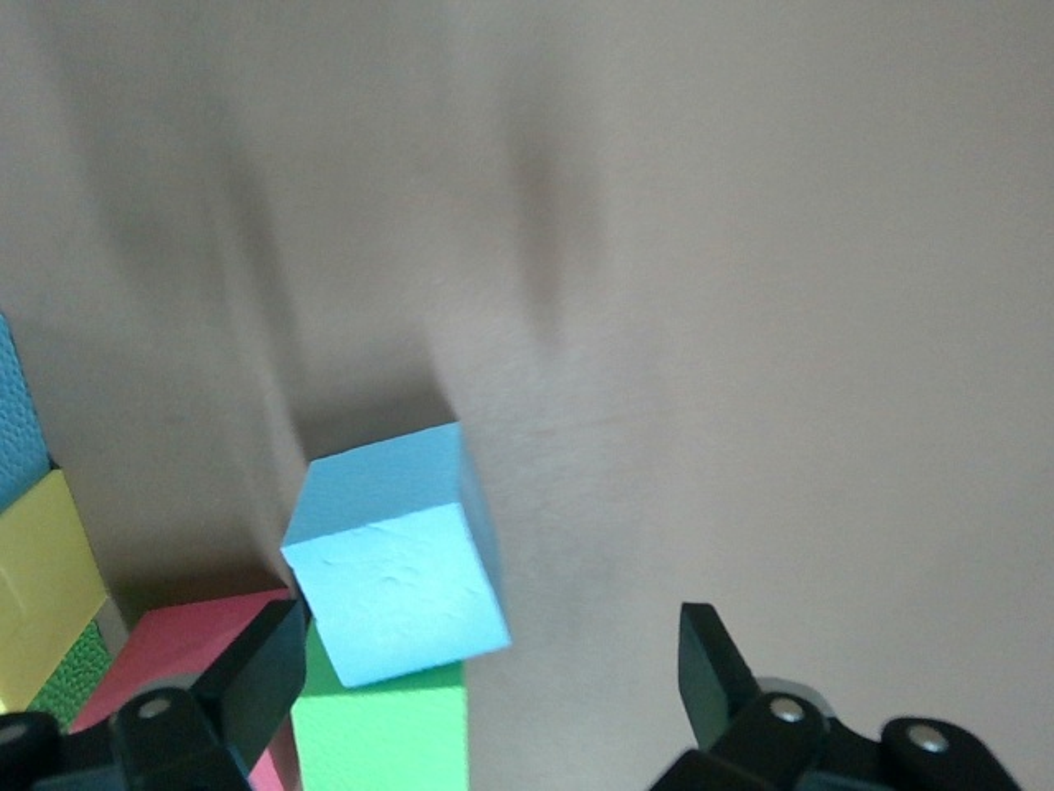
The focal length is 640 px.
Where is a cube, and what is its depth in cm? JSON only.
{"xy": [389, 734], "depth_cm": 19.4}
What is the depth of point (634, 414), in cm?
25.0
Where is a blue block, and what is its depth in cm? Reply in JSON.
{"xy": [389, 547], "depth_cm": 18.1}
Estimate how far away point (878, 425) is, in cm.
26.5
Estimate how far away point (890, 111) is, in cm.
21.8
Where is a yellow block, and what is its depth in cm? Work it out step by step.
Position in the image: (53, 592)
Edge pixels: (52, 472), (52, 673)
Apparent span = 673 - 472 = 201 px
True span ≈ 6.9 cm
Depth = focal length * true span / apparent span = 640 * 6.9 / 201 = 22.0 cm
